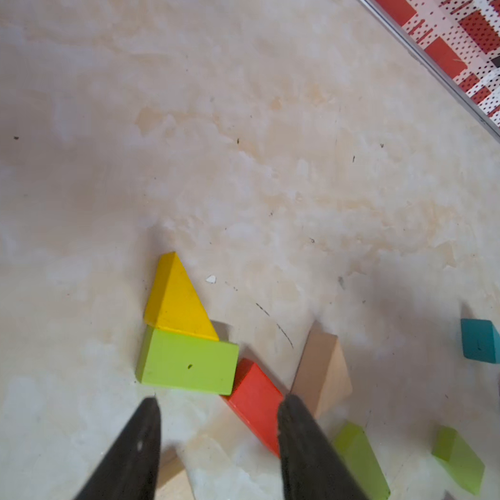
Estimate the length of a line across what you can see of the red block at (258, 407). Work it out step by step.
Real span ≈ 3.1 cm
Endpoints: (242, 421), (279, 390)
Span in the image = sqrt((279 - 242)^2 + (421 - 390)^2) = 48 px
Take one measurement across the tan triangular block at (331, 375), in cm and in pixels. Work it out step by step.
Real span ≈ 3.9 cm
Endpoints: (298, 365), (350, 381)
Span in the image = sqrt((350 - 298)^2 + (381 - 365)^2) = 54 px
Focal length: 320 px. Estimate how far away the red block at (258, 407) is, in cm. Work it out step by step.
Distance = focal length * real span / span in the image = 320 * 3.1 / 48 = 20.7 cm
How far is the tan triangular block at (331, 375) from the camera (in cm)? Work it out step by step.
Distance = focal length * real span / span in the image = 320 * 3.9 / 54 = 23.1 cm
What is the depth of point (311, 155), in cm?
28.1
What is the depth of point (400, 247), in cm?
32.2
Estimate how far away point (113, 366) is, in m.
0.188
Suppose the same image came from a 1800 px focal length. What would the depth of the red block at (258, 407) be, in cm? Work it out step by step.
Distance = focal length * real span / span in the image = 1800 * 3.1 / 48 = 116.2 cm
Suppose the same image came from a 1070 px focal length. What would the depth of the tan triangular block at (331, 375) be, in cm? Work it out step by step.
Distance = focal length * real span / span in the image = 1070 * 3.9 / 54 = 77.3 cm
